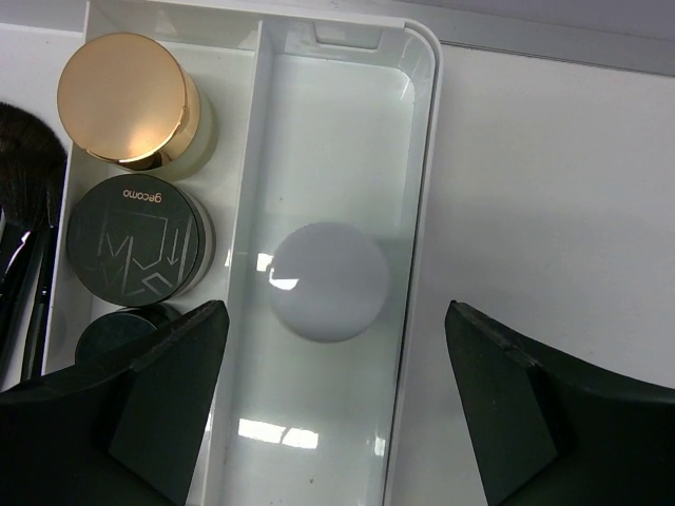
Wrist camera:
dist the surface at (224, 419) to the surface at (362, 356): 8 centimetres
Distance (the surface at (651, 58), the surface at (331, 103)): 18 centimetres
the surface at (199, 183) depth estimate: 22 centimetres
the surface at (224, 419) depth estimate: 22 centimetres
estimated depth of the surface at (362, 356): 22 centimetres
